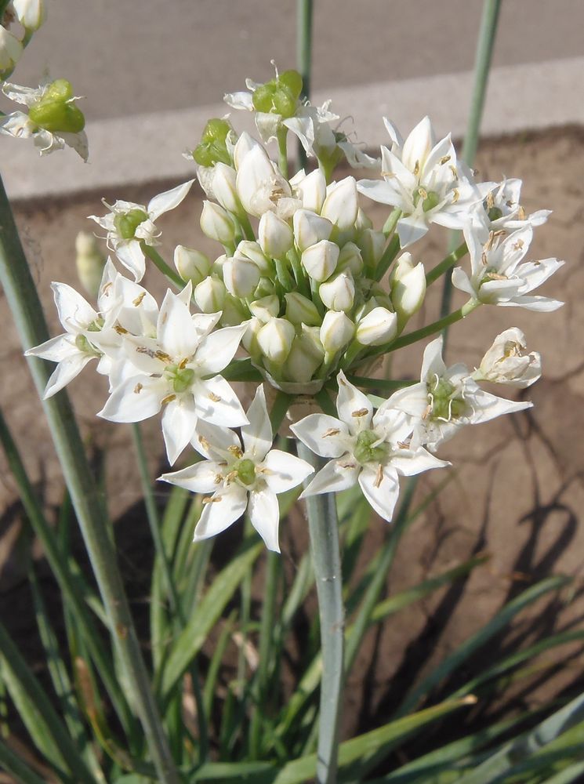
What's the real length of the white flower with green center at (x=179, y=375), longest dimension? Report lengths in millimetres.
16 mm.
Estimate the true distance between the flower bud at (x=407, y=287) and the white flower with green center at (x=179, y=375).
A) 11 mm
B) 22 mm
B)
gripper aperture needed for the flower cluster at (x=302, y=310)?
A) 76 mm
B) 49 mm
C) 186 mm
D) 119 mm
B)
